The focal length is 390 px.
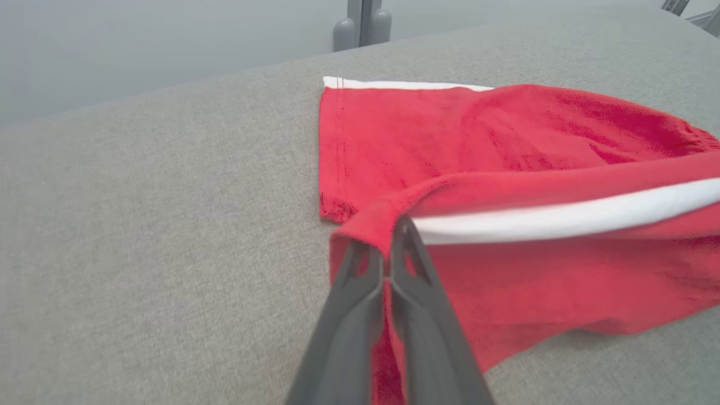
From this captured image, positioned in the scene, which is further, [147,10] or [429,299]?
[147,10]

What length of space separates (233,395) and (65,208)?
16.9 cm

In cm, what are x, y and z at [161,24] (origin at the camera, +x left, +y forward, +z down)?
(27.3, 55.2, -24.7)

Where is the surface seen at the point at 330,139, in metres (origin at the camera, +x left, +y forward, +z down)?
(0.021, 0.294, -0.047)

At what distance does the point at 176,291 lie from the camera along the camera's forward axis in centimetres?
22.5

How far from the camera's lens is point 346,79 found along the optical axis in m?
0.36

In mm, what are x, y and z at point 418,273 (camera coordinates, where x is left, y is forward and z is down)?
(-13, 86, 16)

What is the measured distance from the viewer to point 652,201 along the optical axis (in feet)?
0.49

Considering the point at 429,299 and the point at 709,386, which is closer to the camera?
the point at 429,299

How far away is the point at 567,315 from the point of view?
19.7 centimetres

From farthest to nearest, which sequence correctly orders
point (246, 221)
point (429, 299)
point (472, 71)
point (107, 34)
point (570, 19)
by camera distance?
point (107, 34) > point (570, 19) > point (472, 71) > point (246, 221) > point (429, 299)

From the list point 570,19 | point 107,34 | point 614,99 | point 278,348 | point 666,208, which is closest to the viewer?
point 666,208

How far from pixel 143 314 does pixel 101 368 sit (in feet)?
0.10

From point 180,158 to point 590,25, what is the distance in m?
0.50

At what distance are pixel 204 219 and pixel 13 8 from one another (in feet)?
1.44

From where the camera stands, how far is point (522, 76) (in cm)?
36.9

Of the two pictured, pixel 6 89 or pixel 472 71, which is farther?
pixel 6 89

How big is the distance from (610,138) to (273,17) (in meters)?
0.52

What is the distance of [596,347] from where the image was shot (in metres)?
0.21

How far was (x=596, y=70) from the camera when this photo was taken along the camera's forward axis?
38.8cm

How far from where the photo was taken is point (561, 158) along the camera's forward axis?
0.28 metres

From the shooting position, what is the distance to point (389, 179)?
272mm

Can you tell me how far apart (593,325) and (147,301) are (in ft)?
0.81
